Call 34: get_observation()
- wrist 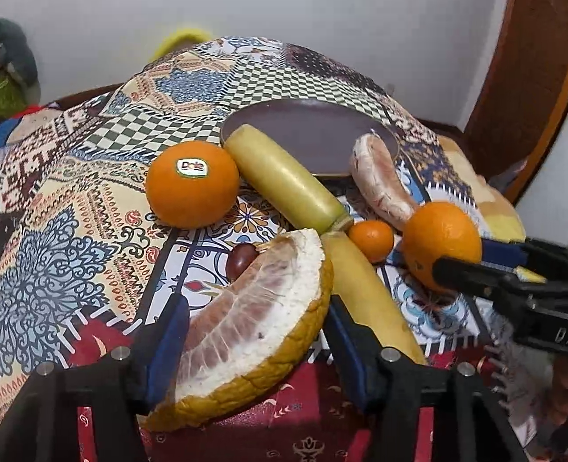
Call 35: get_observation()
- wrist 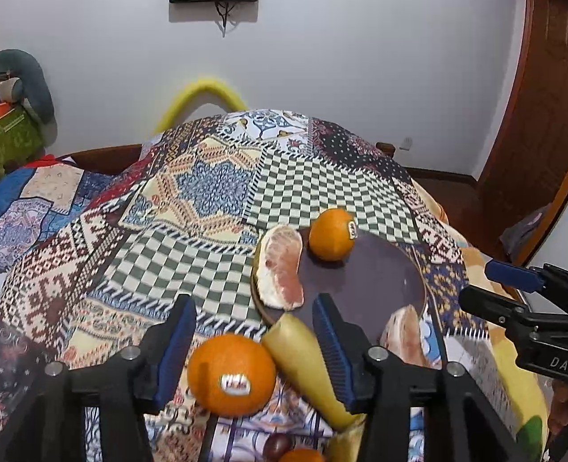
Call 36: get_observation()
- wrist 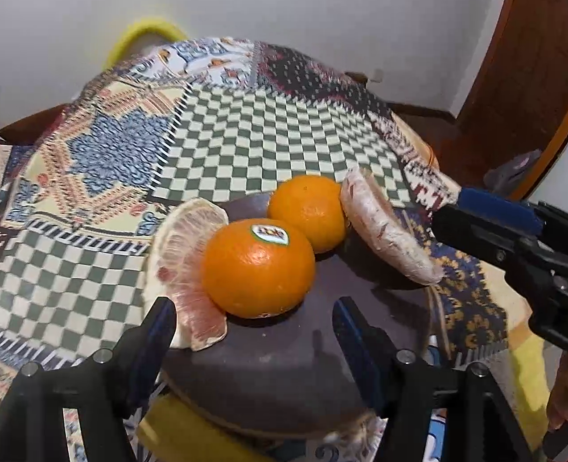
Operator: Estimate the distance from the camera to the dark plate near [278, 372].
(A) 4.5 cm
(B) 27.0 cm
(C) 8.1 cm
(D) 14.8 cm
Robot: D
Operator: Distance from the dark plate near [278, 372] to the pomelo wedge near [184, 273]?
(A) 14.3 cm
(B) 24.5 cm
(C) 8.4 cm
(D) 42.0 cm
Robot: C
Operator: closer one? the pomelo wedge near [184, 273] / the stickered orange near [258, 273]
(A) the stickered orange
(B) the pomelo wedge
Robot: A
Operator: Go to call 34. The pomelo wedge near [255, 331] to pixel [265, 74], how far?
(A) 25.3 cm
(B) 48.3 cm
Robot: B
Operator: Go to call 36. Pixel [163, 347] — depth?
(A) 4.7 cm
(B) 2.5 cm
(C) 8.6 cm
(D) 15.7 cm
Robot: C
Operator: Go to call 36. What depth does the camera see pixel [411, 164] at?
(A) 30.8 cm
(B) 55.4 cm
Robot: A
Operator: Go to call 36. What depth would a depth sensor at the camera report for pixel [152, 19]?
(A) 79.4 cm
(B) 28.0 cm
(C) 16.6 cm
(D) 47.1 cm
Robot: A
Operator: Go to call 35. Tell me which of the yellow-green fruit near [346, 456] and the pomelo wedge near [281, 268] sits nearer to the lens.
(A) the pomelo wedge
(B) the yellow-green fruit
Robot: B
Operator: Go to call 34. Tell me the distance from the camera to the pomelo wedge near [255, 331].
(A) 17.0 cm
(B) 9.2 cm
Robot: B
